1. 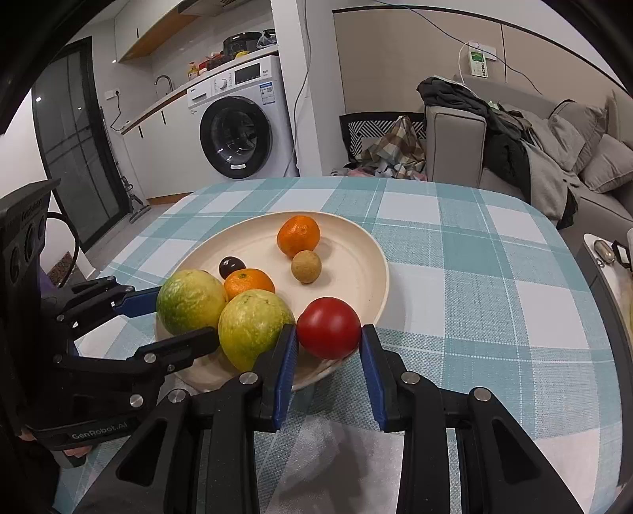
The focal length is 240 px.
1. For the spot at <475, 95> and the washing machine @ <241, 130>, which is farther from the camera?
The washing machine @ <241, 130>.
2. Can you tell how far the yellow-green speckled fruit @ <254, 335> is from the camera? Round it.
About 5 inches.
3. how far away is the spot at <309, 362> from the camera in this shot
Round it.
About 6 inches.
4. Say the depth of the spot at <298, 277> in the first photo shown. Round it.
About 8 inches.
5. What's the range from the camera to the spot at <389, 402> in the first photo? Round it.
About 3 inches.
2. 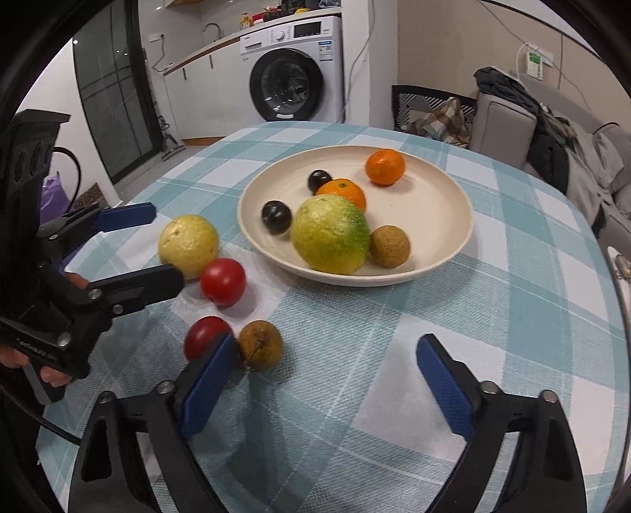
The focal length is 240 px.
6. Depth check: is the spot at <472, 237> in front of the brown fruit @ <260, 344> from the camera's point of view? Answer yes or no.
No.
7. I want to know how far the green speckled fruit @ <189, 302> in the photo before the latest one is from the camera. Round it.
About 5 inches.
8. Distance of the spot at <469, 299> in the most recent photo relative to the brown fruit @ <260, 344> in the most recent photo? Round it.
About 5 inches.
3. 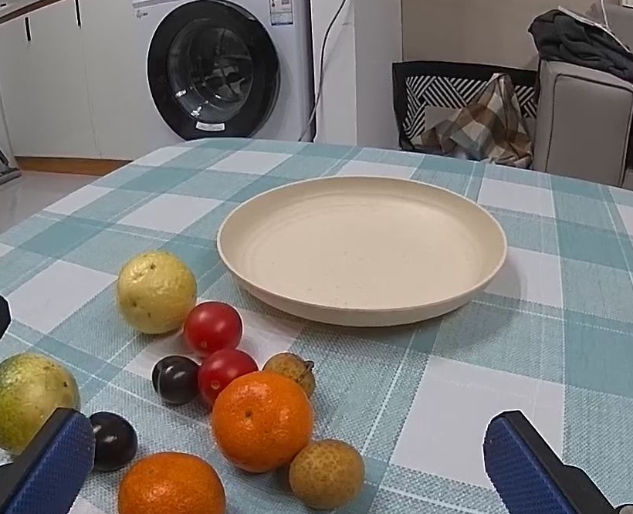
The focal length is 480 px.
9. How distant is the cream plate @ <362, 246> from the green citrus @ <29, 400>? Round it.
About 10 inches.
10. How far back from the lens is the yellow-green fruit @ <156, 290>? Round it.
About 10 inches.
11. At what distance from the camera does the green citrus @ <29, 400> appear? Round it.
About 6 inches.
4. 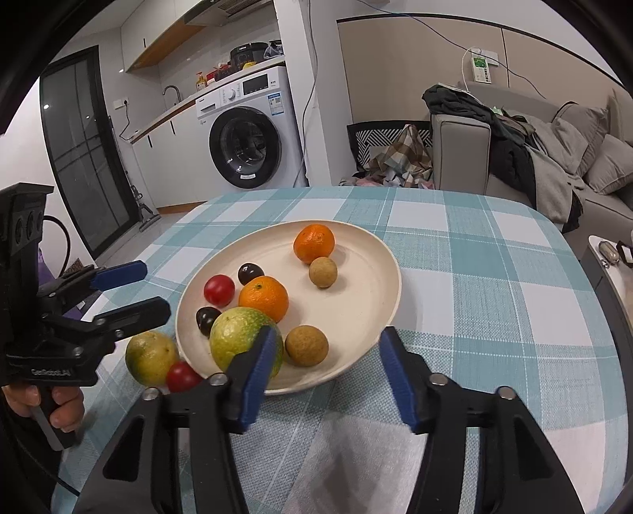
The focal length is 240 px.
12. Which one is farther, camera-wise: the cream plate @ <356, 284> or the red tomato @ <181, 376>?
The cream plate.
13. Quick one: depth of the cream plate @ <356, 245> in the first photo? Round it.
About 8 inches.
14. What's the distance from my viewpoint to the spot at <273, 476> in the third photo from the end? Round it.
About 3 inches.
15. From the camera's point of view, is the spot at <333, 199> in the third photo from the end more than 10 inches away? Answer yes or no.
No.
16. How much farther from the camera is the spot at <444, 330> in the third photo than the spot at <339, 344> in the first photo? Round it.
6 inches.
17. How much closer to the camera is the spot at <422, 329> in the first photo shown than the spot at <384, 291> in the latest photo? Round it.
1 inch.
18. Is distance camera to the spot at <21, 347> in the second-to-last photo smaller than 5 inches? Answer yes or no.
No.
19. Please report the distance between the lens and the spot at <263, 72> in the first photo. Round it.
About 31 inches.
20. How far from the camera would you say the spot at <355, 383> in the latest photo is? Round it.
About 6 inches.
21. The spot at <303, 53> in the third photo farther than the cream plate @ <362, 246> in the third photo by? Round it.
About 36 inches.
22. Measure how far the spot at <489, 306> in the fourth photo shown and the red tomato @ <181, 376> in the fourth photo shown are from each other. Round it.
About 10 inches.
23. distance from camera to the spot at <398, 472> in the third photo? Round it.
About 7 inches.
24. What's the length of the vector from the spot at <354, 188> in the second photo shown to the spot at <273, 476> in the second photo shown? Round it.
About 8 inches.
